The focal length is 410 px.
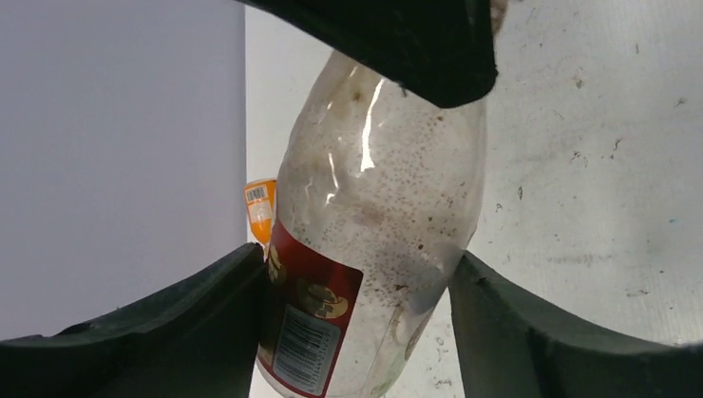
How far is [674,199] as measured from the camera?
10.08 inches

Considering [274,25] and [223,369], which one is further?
[274,25]

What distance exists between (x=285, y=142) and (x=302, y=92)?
85 mm

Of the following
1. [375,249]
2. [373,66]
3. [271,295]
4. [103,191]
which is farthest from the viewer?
[103,191]

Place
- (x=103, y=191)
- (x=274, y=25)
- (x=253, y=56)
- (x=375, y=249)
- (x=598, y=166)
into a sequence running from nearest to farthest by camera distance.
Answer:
1. (x=375, y=249)
2. (x=598, y=166)
3. (x=103, y=191)
4. (x=274, y=25)
5. (x=253, y=56)

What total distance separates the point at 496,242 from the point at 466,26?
310 mm

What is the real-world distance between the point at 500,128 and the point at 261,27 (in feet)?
1.83

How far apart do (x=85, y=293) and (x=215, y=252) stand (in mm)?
198

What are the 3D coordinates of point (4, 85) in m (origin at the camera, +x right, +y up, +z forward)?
(-0.477, 0.157, 0.585)

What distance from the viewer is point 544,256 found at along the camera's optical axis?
322mm

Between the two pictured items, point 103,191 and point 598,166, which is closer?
point 598,166

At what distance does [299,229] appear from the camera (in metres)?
0.10

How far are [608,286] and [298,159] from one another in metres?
0.28

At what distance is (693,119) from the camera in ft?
0.82

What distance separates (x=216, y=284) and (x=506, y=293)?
7.1 cm

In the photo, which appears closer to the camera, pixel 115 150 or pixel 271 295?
pixel 271 295

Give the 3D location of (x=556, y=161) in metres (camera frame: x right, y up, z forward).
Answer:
(0.163, 0.030, 0.320)

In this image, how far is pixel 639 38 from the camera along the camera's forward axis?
0.912 ft

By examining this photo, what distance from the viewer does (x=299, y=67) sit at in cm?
64.7

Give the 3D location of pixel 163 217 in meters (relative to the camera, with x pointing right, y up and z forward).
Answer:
(-0.307, -0.030, 0.687)

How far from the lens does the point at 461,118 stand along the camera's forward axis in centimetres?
9.0

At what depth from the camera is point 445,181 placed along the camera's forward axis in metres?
0.09

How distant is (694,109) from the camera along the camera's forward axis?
0.25 meters
